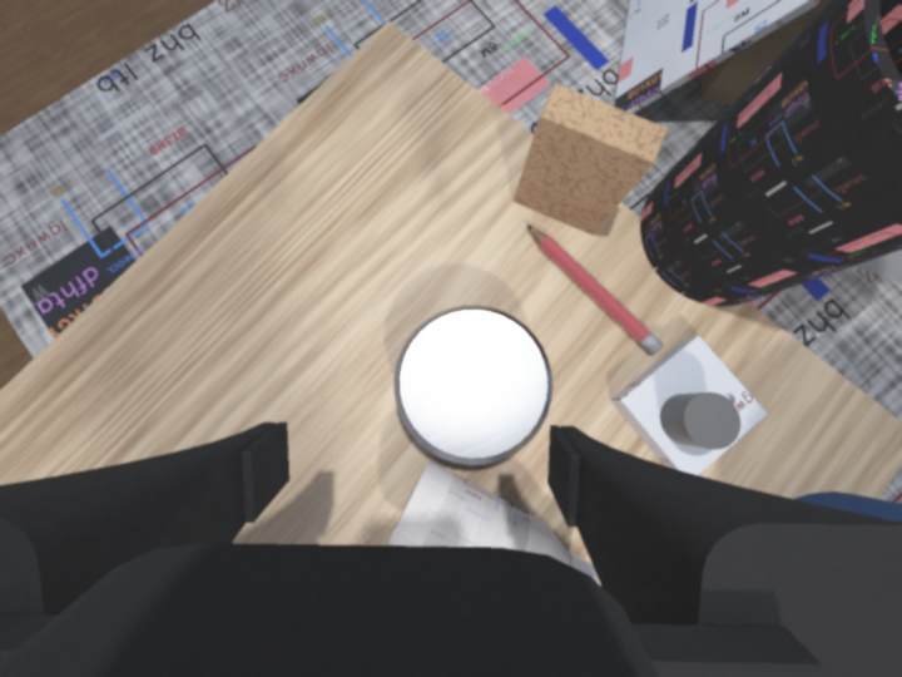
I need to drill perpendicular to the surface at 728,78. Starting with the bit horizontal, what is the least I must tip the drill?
0 deg
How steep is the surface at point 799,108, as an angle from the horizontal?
90 deg
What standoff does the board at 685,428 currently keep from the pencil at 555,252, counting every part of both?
0.006 meters
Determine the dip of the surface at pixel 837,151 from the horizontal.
90 deg
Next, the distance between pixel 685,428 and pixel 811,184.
0.117 meters
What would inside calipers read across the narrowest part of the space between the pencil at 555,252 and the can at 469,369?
0.049 meters
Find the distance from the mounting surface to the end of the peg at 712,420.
0.025 meters
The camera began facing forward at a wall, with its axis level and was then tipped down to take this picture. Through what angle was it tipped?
81 deg
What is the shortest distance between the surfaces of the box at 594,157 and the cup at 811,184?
0.025 meters
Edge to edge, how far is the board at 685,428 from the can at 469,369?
0.042 meters
